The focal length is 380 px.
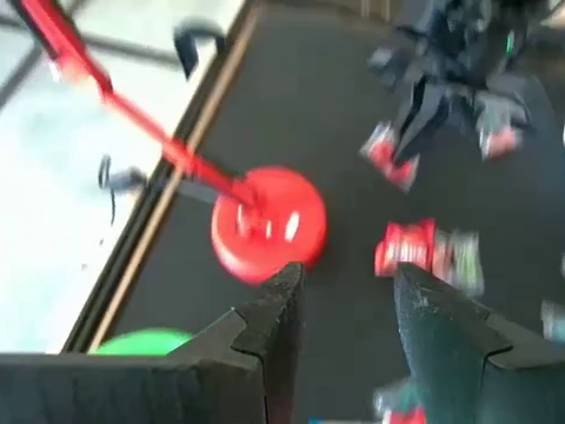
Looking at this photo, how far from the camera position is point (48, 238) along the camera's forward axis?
1.484 meters

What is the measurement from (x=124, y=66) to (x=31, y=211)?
76.7 cm

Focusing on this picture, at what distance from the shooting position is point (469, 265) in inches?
18.35

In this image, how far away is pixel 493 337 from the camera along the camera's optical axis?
0.060 meters

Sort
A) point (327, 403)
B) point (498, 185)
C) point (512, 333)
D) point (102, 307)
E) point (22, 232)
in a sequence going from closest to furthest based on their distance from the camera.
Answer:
1. point (512, 333)
2. point (327, 403)
3. point (102, 307)
4. point (498, 185)
5. point (22, 232)

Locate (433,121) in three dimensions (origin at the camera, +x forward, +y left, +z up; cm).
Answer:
(31.7, -13.0, 7.8)

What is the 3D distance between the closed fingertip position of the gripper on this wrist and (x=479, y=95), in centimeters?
25.6

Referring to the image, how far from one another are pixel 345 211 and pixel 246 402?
47.5cm

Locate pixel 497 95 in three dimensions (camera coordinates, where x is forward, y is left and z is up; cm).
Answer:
(27.7, -16.4, 8.9)

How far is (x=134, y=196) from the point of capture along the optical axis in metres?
0.533

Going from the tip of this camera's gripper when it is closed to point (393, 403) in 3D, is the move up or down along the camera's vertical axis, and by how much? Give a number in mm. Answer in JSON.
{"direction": "down", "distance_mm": 190}

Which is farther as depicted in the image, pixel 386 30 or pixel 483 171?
pixel 386 30

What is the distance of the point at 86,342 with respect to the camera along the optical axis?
1.506 feet

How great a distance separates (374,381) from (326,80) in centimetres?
44.8

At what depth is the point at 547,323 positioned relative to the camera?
0.431m

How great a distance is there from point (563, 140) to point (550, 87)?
0.102 metres

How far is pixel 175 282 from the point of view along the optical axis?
491 millimetres

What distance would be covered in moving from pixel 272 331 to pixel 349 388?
408mm

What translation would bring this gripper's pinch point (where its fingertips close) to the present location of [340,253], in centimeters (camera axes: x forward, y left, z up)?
(38.3, -5.6, -3.4)

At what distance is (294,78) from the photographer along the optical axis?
62.0 cm

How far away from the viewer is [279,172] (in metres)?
0.515

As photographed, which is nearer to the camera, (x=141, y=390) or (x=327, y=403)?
(x=141, y=390)

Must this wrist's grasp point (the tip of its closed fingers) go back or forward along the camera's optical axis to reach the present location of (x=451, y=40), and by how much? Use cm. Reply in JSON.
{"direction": "forward", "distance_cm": 17.7}

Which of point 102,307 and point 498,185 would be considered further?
point 498,185

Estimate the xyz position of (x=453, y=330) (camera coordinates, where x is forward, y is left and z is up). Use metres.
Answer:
(0.067, -0.031, -0.022)

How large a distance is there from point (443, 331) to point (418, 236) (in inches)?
16.95

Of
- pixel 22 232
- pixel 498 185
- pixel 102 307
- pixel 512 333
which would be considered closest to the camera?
pixel 512 333
